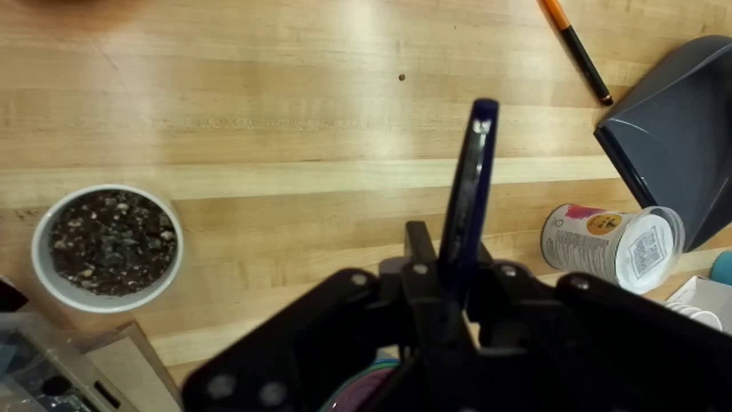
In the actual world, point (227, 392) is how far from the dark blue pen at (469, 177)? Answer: About 89 mm
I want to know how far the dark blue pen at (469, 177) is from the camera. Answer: About 130 mm
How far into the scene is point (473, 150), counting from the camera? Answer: About 129 mm
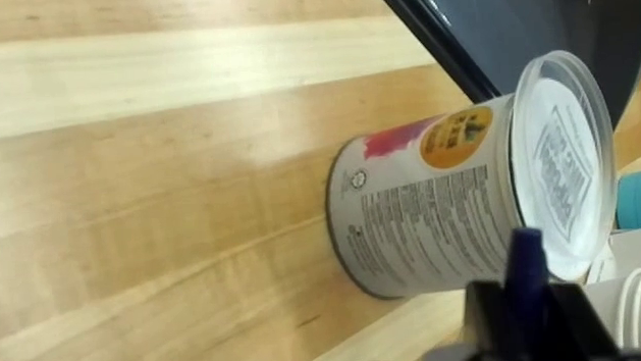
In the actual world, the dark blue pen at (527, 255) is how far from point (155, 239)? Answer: About 135 mm
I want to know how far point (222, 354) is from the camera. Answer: About 260 mm
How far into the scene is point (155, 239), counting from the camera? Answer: About 251 mm
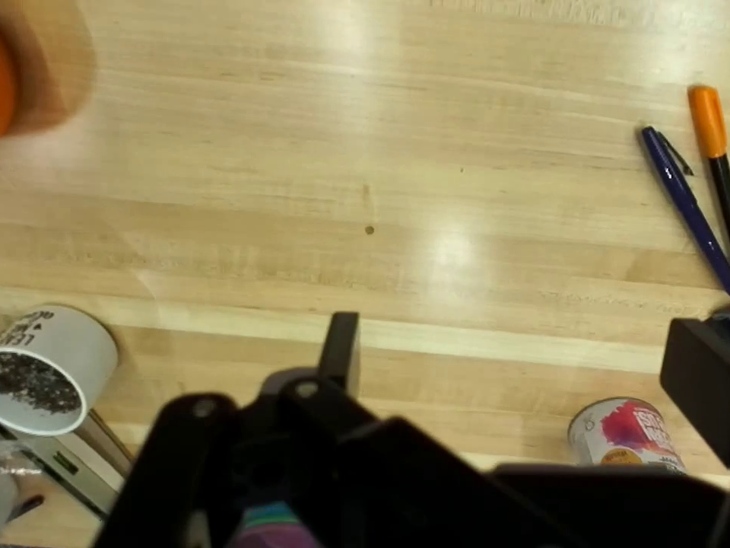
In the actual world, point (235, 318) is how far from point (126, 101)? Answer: About 161 mm
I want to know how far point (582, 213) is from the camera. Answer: About 343 mm
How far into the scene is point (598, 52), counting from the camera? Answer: About 294 mm
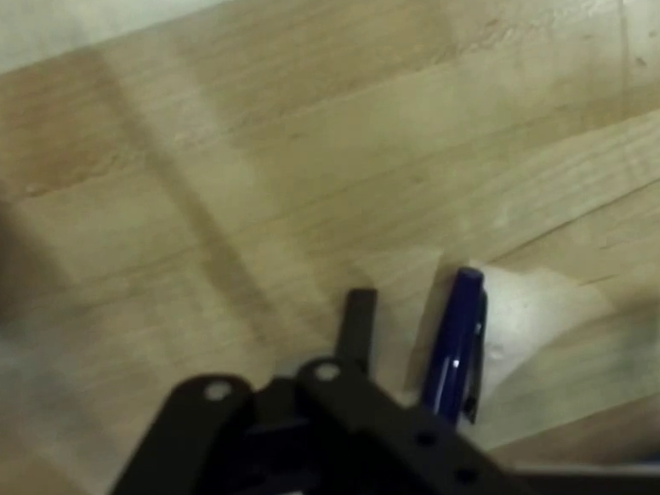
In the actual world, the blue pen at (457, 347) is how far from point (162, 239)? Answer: About 77 mm
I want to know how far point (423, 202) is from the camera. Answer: About 154 mm
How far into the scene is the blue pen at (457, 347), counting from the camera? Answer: About 154 mm
